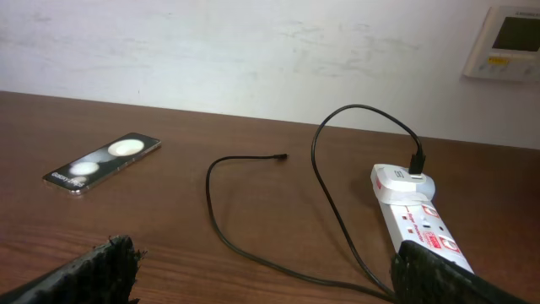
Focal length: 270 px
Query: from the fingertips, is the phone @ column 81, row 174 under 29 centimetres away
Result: Nope.
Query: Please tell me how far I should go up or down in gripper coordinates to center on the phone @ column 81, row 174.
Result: 12.3 centimetres down.
